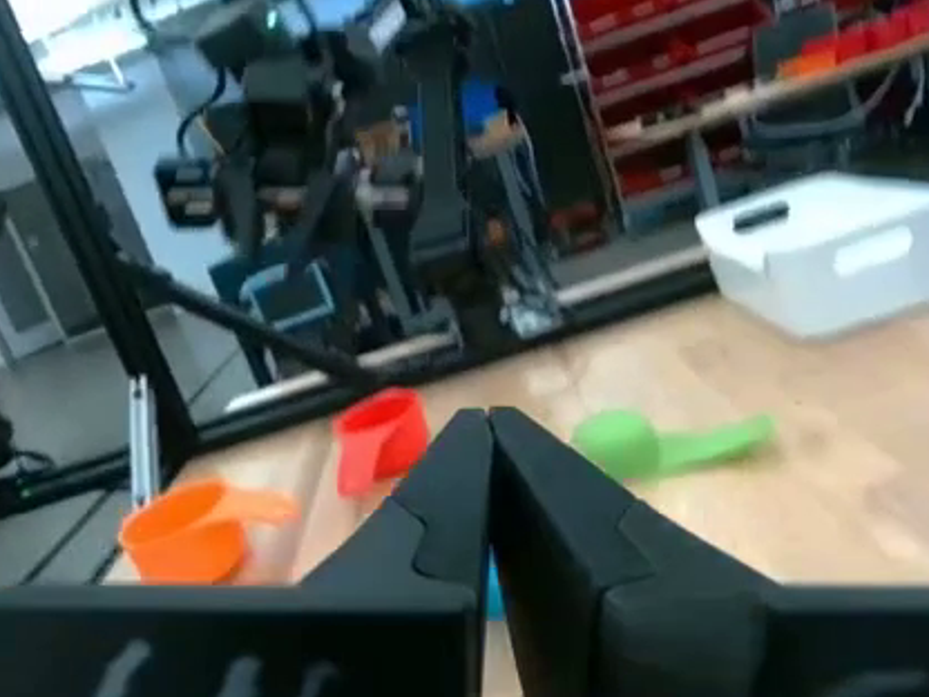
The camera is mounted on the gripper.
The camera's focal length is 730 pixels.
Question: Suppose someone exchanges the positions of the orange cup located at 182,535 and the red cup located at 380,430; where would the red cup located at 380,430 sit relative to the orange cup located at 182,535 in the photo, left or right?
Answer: left

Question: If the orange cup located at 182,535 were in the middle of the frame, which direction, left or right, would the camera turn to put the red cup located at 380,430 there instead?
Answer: right

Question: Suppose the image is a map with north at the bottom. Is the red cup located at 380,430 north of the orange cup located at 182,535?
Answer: no

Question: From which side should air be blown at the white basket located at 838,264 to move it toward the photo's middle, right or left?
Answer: right

